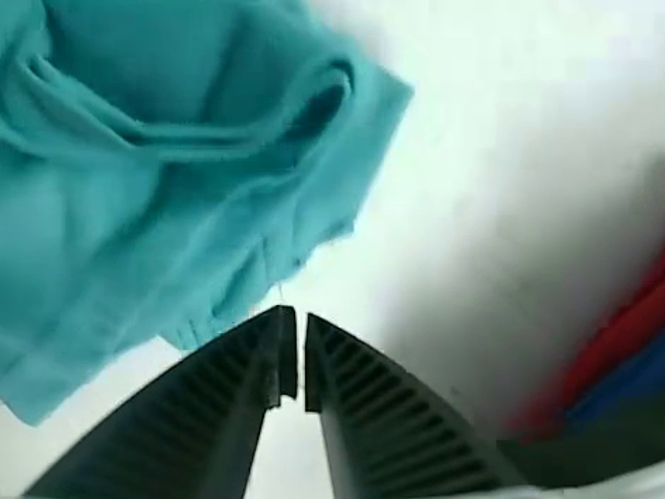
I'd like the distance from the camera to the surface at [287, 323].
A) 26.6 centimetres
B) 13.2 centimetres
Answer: B) 13.2 centimetres
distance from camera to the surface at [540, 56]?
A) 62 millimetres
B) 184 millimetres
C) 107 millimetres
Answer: B) 184 millimetres
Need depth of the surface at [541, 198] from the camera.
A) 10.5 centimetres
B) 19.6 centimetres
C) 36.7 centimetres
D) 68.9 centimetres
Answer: B) 19.6 centimetres
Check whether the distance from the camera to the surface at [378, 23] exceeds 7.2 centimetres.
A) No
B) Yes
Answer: B) Yes
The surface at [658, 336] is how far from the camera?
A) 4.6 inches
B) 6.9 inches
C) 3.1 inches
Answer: B) 6.9 inches
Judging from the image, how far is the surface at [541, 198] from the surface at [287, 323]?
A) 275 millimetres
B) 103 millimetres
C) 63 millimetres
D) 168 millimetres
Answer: B) 103 millimetres
